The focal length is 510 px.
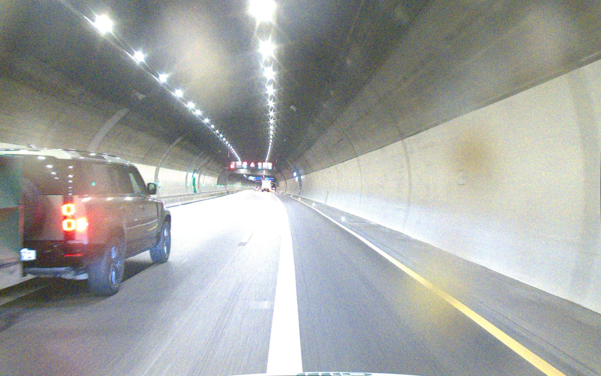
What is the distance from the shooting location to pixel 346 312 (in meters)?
6.22

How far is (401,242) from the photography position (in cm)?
1316

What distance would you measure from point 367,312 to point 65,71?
21.1 metres

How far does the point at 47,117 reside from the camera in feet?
81.2

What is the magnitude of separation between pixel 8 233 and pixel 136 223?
2.70 m

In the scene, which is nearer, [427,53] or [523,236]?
[523,236]

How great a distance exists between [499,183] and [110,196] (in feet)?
23.2

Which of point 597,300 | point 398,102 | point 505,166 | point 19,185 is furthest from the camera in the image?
point 398,102

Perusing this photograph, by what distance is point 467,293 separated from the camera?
6.92 metres

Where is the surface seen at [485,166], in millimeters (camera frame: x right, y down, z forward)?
(3707, -366, 10378)

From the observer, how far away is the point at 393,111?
54.1 feet

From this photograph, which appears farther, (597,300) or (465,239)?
(465,239)

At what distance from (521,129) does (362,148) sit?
15818 mm

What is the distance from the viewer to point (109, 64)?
81.3 ft

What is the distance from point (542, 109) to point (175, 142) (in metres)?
47.8

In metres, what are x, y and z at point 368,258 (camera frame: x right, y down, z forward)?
(1.33, 1.48, 10.65)

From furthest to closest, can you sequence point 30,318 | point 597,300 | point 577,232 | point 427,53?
point 427,53 > point 577,232 > point 597,300 > point 30,318

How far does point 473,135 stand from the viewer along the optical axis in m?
10.8

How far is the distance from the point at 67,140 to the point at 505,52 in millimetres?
26239

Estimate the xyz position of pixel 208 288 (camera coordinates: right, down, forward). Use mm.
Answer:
(-1445, 1472, 7540)

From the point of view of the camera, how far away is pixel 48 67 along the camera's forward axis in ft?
70.4

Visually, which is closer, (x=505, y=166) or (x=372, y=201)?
(x=505, y=166)

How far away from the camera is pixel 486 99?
972 centimetres
